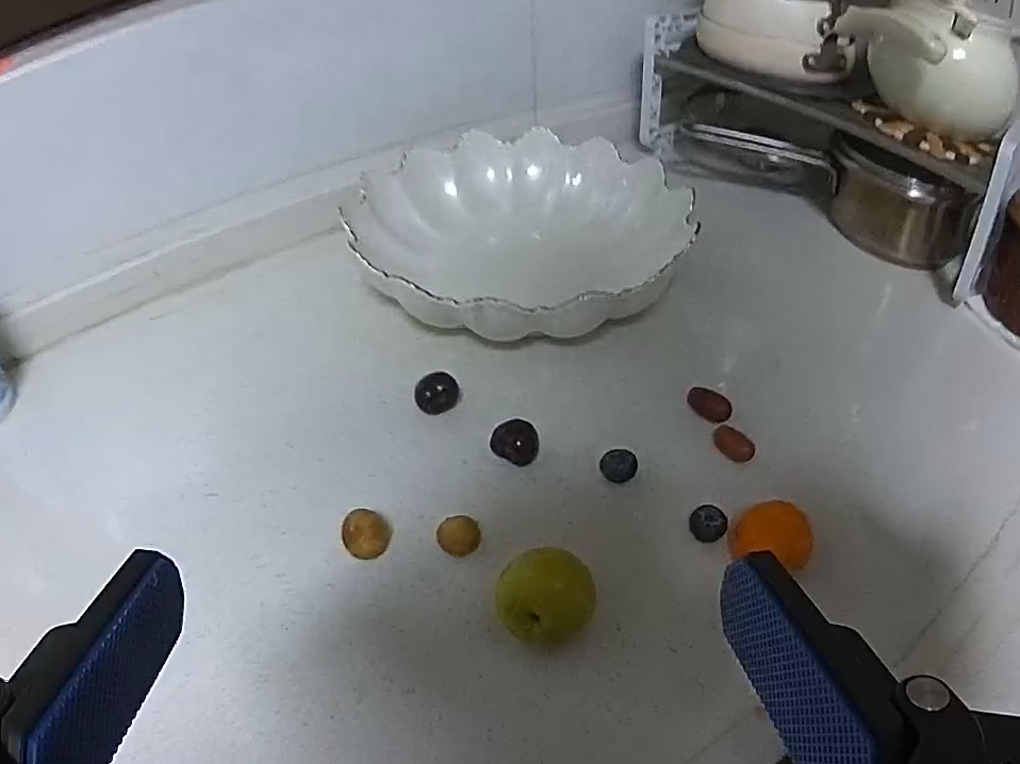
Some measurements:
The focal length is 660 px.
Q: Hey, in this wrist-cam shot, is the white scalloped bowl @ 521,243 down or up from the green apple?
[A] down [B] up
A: B
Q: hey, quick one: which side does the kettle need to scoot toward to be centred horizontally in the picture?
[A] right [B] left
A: B
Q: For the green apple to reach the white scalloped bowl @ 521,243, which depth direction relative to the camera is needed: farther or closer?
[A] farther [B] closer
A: A
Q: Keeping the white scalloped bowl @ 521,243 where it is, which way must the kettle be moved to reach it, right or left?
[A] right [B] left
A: B
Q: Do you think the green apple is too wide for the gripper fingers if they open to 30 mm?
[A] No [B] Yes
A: B
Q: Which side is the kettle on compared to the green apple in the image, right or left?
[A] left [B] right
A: B
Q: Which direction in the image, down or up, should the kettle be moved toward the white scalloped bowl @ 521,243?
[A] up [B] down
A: B
